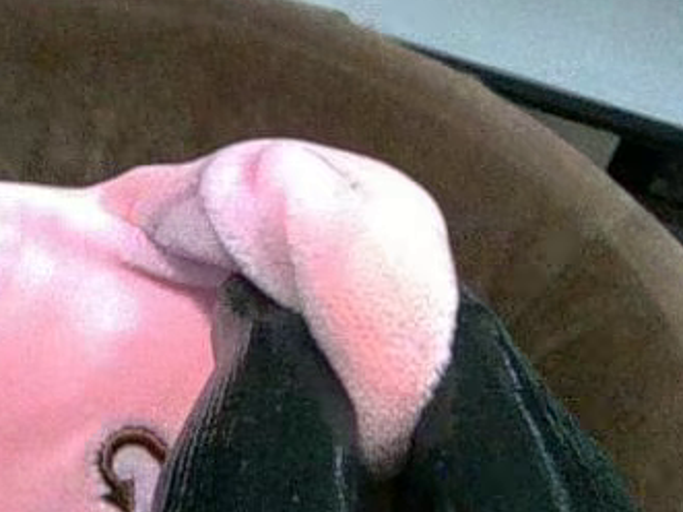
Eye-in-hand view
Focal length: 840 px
Estimate depth: the spot at pixel (x=372, y=58). No need to be exact. 60 cm
Which one is deeper in the image, the spot at pixel (x=603, y=349) or the spot at pixel (x=320, y=498)? the spot at pixel (x=603, y=349)
Give the depth of the spot at pixel (x=426, y=339) relative to the camera. No need to be exact. 7 cm
Is the spot at pixel (x=669, y=465) farther from the camera than the spot at pixel (x=333, y=498)? Return a boolean. true
How far from the camera would you say the spot at pixel (x=391, y=486) is? No need to be exact. 7 cm
Measure how far the spot at pixel (x=391, y=486) and the spot at pixel (x=603, y=349) are from each other. No need to be exact. 46 cm
